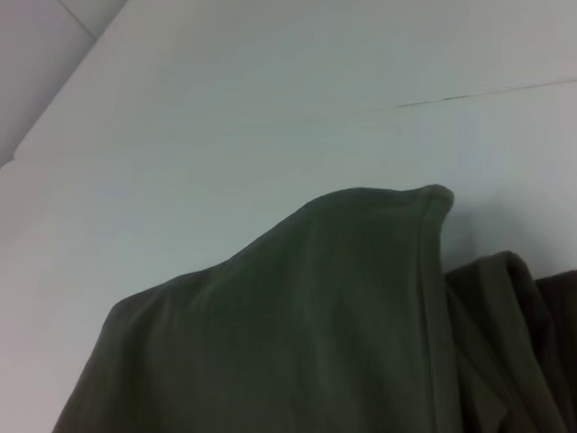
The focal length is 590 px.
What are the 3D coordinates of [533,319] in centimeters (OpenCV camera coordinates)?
(9.8, 4.1, 24.0)

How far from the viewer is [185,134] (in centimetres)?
52.7

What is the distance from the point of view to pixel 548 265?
259mm

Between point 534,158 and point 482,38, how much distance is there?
4.73 inches

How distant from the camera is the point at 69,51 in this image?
85.0cm

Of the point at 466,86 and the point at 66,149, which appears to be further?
the point at 66,149

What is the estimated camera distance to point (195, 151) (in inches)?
19.57

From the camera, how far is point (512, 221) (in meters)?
0.282

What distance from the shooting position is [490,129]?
12.98 inches

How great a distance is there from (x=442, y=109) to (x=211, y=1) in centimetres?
43.0

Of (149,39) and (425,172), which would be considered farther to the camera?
(149,39)

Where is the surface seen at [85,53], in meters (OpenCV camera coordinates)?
(-0.296, -0.238, 0.872)

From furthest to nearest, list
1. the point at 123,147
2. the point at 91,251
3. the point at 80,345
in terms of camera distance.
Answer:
the point at 123,147 > the point at 91,251 > the point at 80,345

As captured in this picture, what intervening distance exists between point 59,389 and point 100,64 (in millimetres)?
512

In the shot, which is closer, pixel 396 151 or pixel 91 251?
pixel 396 151

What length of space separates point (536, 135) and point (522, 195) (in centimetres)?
4.1

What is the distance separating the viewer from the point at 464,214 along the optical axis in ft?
0.986

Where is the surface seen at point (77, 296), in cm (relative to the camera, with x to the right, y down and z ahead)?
(-16.0, 6.1, 45.3)

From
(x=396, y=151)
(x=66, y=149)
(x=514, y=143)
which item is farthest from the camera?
(x=66, y=149)

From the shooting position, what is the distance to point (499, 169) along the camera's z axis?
12.13 inches

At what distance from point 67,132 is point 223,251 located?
15.29 inches

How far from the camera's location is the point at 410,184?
33.5 centimetres

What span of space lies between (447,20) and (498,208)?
185mm
